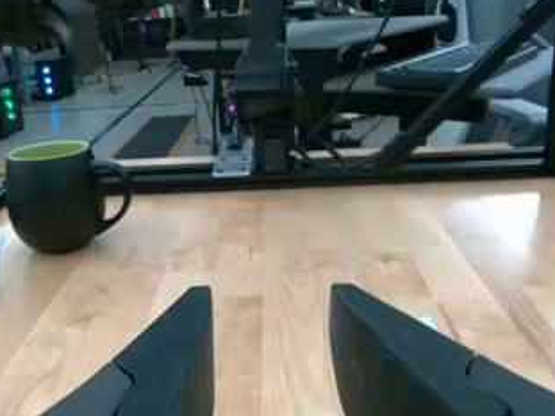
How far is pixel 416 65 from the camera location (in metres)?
1.042

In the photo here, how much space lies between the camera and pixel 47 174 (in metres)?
0.547

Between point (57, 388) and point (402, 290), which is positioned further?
point (402, 290)

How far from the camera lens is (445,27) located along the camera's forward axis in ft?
4.690

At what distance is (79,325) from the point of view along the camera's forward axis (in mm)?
460

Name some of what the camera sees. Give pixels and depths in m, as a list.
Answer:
- dark green mug [63, 195]: 0.558 m

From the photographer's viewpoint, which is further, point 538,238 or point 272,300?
point 538,238

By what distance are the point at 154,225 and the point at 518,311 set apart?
38.0 centimetres

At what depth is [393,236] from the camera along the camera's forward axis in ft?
1.988

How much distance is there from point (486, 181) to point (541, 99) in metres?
0.346

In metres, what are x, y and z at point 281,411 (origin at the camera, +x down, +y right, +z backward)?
(0.126, 0.001, -0.363)

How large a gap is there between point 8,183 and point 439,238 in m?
0.438

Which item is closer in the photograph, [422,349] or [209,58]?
[422,349]

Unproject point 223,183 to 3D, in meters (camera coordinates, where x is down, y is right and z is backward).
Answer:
(-0.033, -0.073, -0.758)

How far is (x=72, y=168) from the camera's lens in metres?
0.558

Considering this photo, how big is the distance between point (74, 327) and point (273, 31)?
1.418 ft

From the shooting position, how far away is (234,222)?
0.657 m

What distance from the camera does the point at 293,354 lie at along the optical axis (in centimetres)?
41.9
